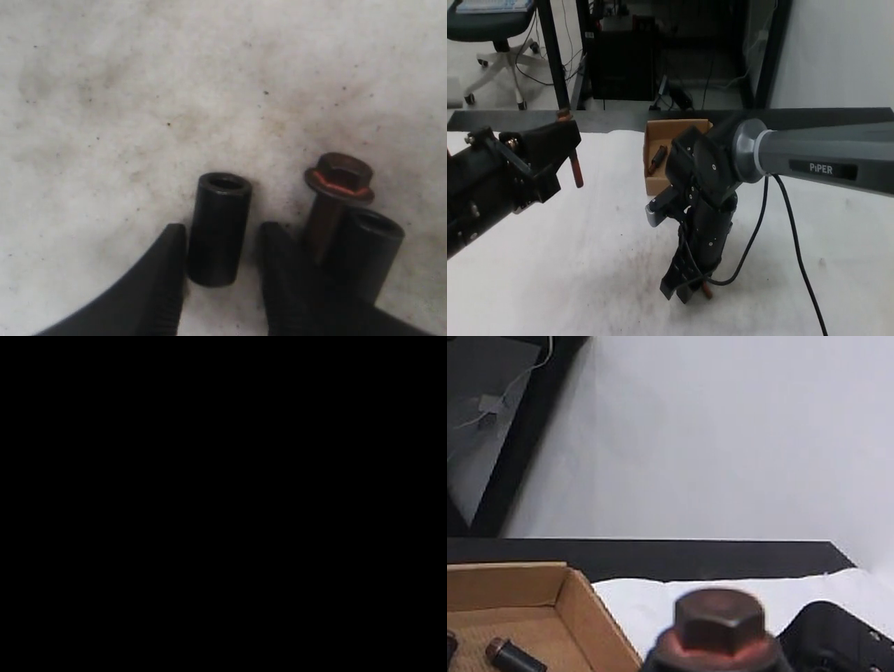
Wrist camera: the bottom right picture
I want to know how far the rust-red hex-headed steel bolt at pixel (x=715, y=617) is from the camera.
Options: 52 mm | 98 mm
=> 98 mm
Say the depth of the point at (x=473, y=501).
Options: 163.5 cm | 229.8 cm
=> 163.5 cm
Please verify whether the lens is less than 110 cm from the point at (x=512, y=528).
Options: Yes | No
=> No
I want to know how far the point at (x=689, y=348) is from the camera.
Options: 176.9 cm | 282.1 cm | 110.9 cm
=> 110.9 cm
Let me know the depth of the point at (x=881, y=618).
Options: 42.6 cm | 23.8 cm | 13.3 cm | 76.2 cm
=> 76.2 cm
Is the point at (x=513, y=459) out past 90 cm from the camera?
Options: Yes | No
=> Yes
